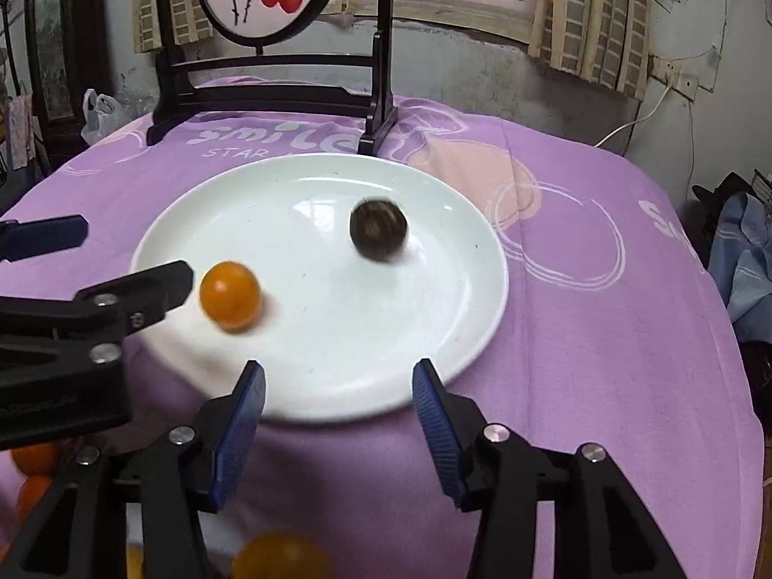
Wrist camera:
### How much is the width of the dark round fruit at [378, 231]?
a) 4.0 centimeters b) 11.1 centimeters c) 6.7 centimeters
a)

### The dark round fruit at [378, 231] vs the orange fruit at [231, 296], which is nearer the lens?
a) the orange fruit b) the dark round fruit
a)

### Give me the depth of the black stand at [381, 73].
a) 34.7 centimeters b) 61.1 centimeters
a)

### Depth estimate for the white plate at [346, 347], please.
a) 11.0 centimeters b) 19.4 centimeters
b)

